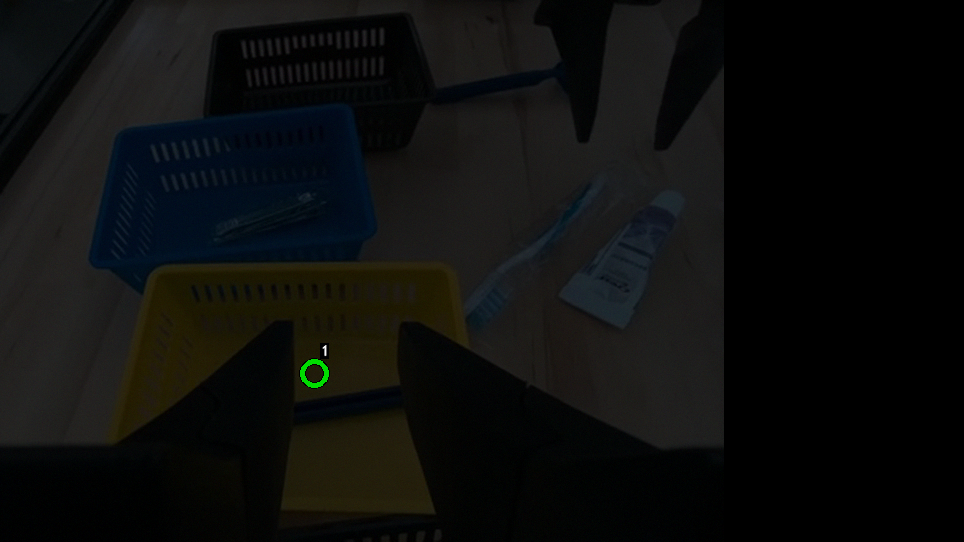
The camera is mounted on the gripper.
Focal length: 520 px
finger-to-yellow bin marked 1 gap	0.177 m
